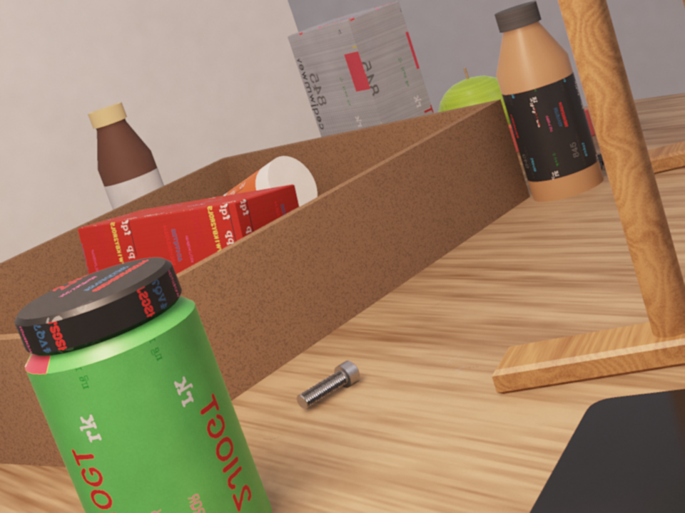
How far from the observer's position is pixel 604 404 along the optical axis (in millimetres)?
478

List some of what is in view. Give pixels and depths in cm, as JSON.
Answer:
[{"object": "jar", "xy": [138, 395], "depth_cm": 44.1}]

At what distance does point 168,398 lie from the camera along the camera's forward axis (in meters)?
0.446

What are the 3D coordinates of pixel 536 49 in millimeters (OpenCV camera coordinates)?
(132, -141, 830)

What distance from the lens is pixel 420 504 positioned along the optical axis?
46.6 centimetres

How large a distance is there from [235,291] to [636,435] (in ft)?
0.934

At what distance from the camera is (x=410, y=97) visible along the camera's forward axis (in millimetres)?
1069

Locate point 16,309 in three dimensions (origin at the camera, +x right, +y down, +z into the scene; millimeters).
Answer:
(-241, 39, 902)

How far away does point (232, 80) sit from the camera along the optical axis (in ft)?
4.737

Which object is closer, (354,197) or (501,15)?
(354,197)

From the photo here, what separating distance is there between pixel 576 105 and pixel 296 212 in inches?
9.57

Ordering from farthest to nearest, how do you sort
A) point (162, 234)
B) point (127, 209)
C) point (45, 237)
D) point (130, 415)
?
point (45, 237) → point (127, 209) → point (162, 234) → point (130, 415)

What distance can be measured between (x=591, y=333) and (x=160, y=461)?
20.8 cm

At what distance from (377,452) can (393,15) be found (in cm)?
60.8

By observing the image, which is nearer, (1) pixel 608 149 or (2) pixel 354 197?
(1) pixel 608 149

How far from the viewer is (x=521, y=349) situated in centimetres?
55.6

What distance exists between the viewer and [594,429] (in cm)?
46.0

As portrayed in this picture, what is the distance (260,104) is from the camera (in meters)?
1.466
